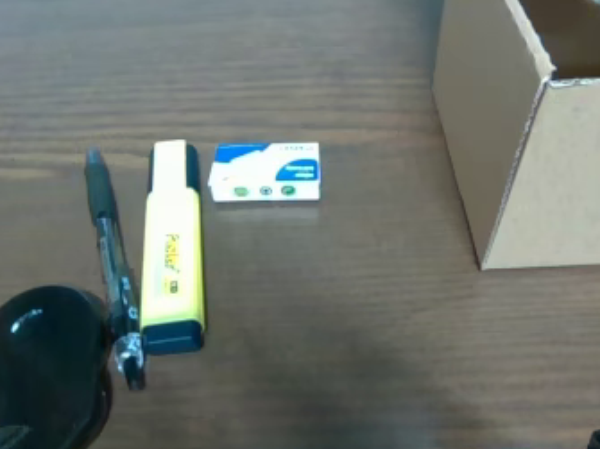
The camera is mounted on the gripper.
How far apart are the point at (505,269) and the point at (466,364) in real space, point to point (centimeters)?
5.1cm.
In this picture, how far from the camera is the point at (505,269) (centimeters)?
25.4cm.
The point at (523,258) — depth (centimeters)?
24.8cm.
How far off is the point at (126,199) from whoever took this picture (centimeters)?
29.3cm.
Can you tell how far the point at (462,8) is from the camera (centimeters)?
26.2cm.
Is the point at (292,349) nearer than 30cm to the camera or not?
Yep.
